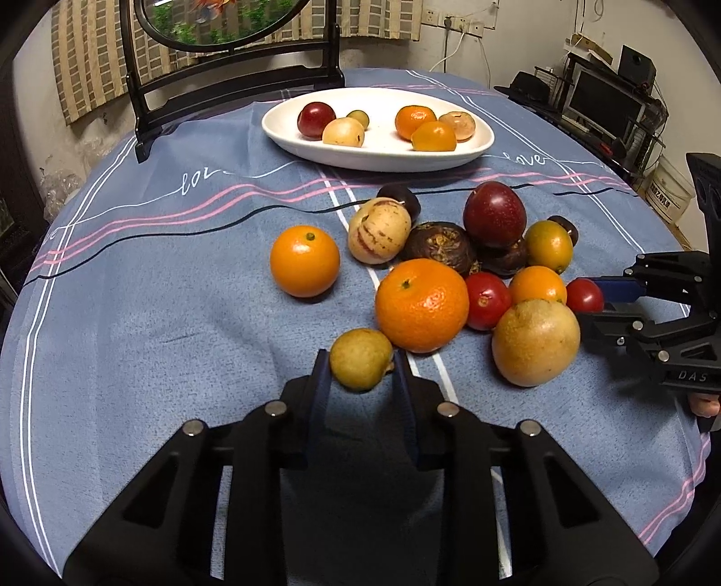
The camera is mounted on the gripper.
Would you say the blue striped tablecloth near [158, 325] sits under 0.26 metres away from the camera? Answer in JSON.
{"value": true}
Would you say the small round yellow-green fruit near [361, 359] sits under 0.06 metres away from the camera? Answer in JSON.
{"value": false}
Would you say the white oval ceramic dish near [377, 153] sits under 0.1 metres away from the camera? Answer in JSON.
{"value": false}
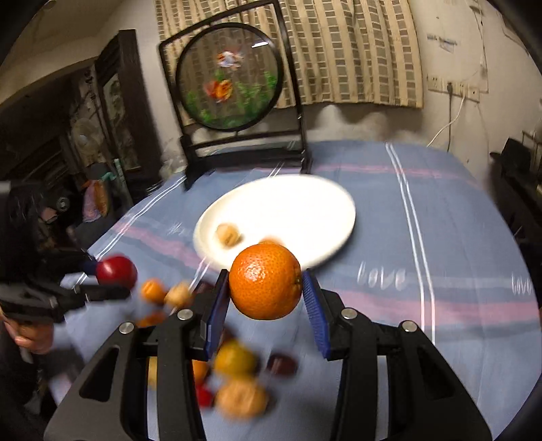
Would you say the black-framed round goldfish screen near [230, 78] sits under 0.9 metres away from the camera? Answer in JSON.
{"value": true}
Would you say the apple near [116, 270] sits under 0.057 metres away from the camera? Answer in JSON.
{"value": false}
Would you say the spot at [96, 267] sits under 0.1 metres away from the camera? Answer in JSON.
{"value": false}
